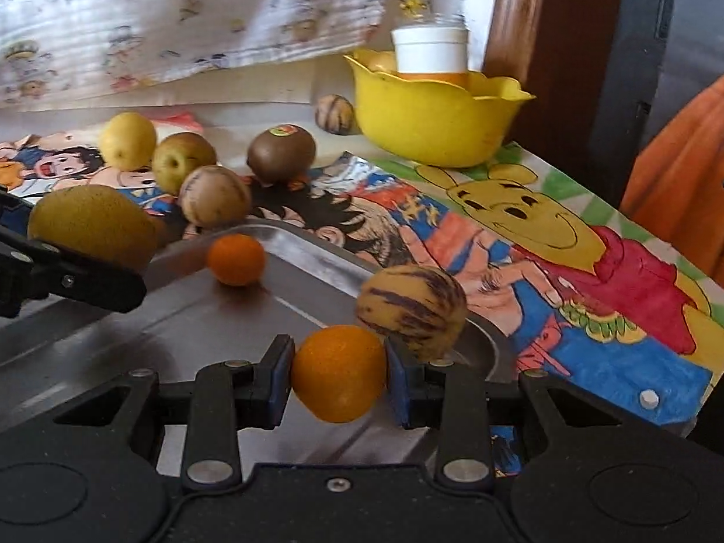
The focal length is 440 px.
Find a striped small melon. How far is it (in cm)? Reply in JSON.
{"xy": [420, 303], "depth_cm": 18.5}
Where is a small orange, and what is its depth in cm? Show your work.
Pixel: (338, 366)
Edges: (338, 325), (338, 423)
Apparent size = 423 − 325 = 98 px
True size ≈ 3.1 cm
Depth = focal length × true size / apparent size = 440 × 3.1 / 98 = 13.9 cm
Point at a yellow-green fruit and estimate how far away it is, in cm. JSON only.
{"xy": [95, 221], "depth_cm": 16.2}
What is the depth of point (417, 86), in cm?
38.7
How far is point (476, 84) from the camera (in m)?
0.510
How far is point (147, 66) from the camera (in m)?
0.401
